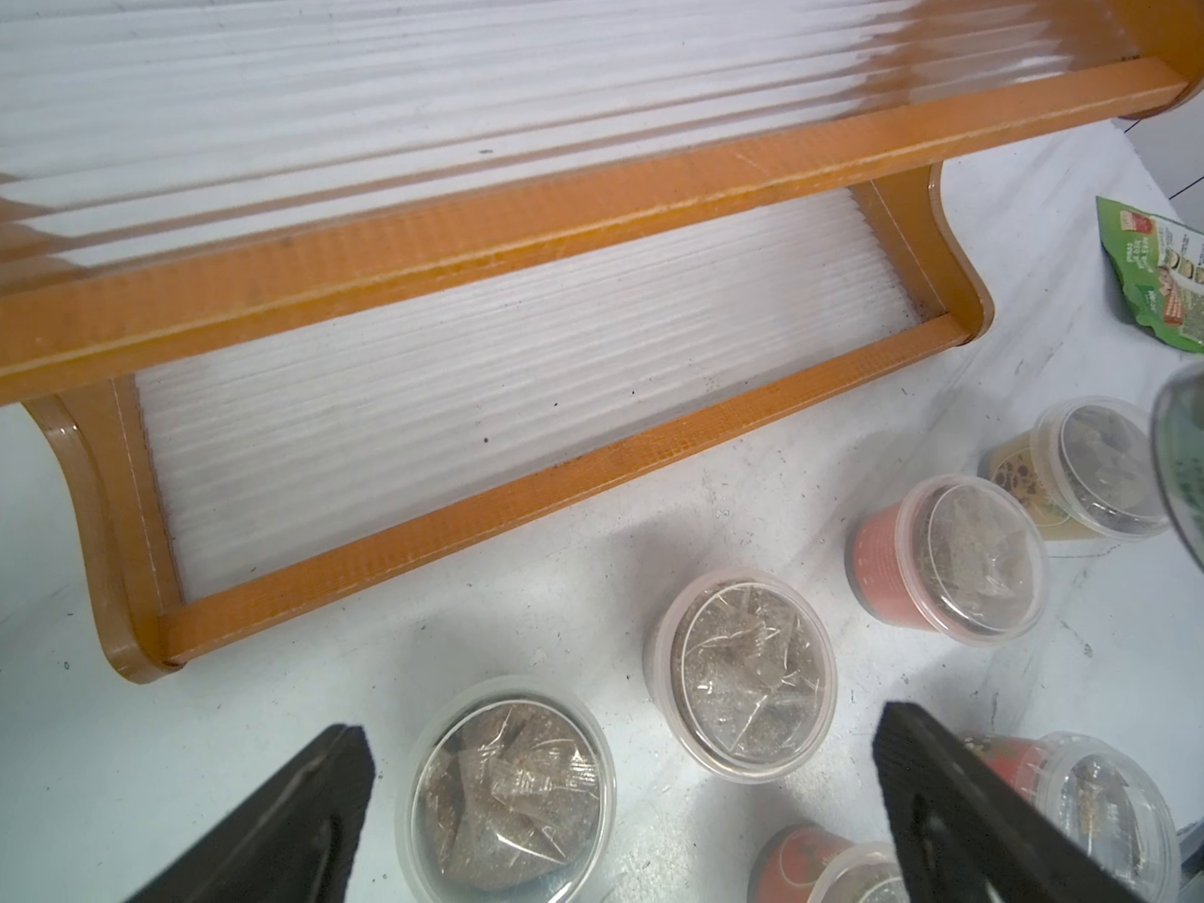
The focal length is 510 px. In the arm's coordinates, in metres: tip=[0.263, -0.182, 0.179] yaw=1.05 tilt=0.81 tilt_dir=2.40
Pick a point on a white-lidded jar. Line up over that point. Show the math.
White-lidded jar: at (741, 679)
Spot straight below the gripper: (526, 682)
Gap right in the image ≈ 0.088 m
Gap up in the image ≈ 0.000 m
Image right, in the arm's axes = (cos(yaw), sin(yaw)) = (cos(1.05), sin(1.05)) = (0.498, 0.867)
Image up, in the arm's axes = (-sin(yaw), cos(yaw)) = (-0.867, 0.498)
Move = gap right * image right + gap up * image up = 0.088 * (0.498, 0.867) + 0.000 * (-0.867, 0.498) = (0.044, 0.076) m
Goal = tip + move = (0.263, -0.182) + (0.044, 0.076) = (0.307, -0.106) m
Length of the move = sqrt(0.044^2 + 0.076^2) = 0.088 m
Already lined up (within 0.02 m)? 0.088 >= 0.02, so no
